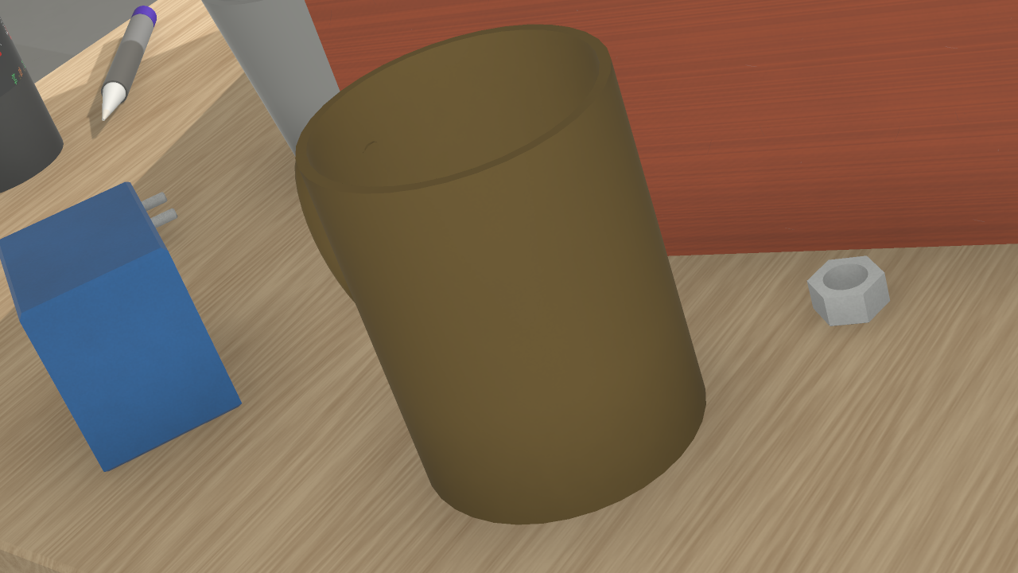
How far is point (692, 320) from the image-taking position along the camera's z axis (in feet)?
1.55

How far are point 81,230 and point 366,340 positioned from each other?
0.10m

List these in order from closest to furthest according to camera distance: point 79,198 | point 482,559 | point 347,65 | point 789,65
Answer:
point 482,559, point 789,65, point 347,65, point 79,198

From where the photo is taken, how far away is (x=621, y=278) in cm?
39.1

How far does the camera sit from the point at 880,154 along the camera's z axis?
457 millimetres

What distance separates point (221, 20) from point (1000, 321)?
310mm

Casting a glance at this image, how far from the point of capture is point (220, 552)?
447mm

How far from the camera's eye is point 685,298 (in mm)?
485

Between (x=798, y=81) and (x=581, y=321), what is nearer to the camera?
(x=581, y=321)

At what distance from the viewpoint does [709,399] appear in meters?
0.44

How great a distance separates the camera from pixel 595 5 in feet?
1.51

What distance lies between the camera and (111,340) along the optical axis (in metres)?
0.48

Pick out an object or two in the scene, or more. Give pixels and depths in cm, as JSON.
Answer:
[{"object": "nut", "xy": [848, 290], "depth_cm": 44.5}, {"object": "marker", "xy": [127, 59], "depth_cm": 78.2}]

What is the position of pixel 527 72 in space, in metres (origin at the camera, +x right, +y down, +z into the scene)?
(0.005, -0.059, 0.430)

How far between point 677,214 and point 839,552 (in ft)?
0.49

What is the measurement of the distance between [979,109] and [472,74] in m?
0.14

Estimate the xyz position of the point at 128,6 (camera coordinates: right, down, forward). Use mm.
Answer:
(-757, -556, 3127)

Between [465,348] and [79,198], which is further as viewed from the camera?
[79,198]
